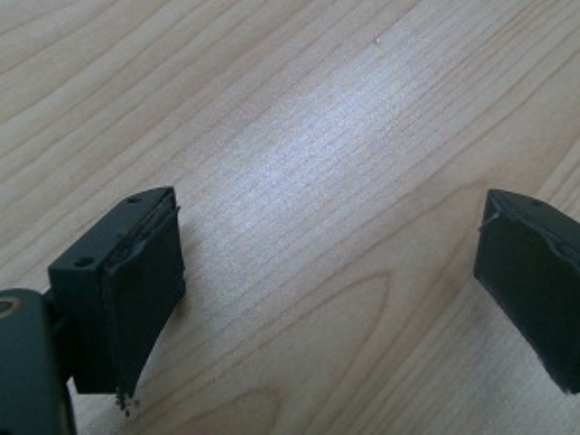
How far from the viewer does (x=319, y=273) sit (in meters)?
0.109

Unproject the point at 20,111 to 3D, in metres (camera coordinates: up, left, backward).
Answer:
(0.029, 0.074, -0.117)

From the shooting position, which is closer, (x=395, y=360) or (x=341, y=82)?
(x=395, y=360)

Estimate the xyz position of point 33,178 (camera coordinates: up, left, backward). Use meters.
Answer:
(0.010, 0.067, -0.112)

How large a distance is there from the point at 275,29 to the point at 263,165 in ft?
0.149

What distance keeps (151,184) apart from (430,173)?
0.077 m

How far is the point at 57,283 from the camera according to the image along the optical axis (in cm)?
6.6

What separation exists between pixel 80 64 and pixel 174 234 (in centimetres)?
6.8

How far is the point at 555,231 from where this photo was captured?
7.2cm

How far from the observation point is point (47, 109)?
0.387ft

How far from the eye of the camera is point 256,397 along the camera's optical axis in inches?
3.92

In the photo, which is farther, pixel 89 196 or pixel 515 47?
pixel 515 47

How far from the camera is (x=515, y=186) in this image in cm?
11.9

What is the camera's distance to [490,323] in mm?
107

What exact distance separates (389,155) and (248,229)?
4.5 centimetres

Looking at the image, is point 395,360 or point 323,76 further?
point 323,76

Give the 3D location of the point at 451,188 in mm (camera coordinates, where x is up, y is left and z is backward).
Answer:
(8, -46, -117)

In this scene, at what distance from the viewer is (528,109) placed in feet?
0.415

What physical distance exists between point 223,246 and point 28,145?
0.196ft

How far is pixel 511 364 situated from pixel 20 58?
15.8 centimetres

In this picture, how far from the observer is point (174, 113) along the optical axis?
0.120 meters
